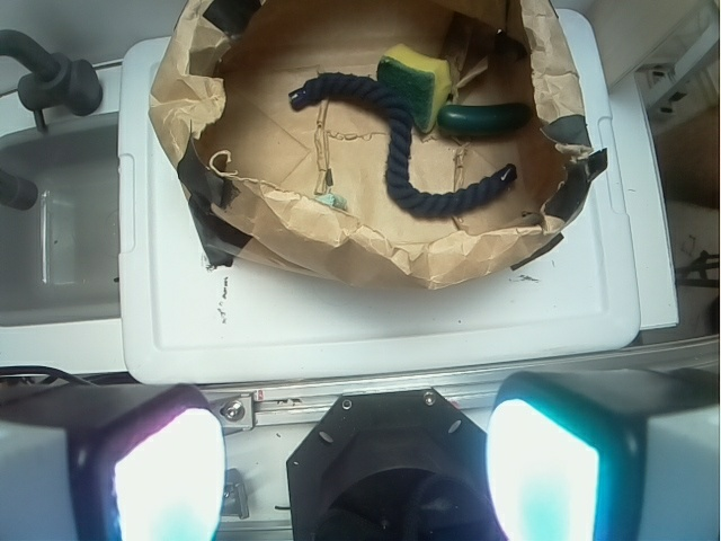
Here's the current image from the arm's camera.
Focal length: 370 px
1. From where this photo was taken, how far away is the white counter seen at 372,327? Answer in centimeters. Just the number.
26.9
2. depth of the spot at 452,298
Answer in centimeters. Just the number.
27.0
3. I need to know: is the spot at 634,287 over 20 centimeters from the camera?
Yes
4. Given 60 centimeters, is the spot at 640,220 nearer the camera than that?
Yes
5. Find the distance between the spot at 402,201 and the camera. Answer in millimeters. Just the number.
273
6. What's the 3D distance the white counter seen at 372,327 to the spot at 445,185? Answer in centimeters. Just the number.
12.0
